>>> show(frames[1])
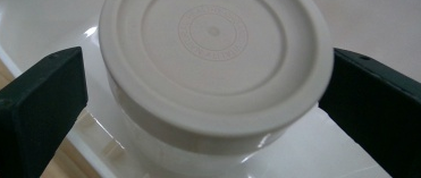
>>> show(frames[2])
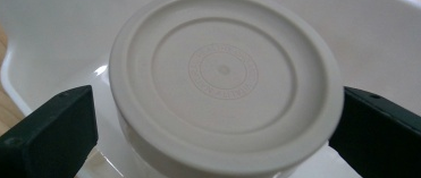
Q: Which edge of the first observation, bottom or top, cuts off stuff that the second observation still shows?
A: top
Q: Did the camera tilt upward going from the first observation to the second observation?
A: yes
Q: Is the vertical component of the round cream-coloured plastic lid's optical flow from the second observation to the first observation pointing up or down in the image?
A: up
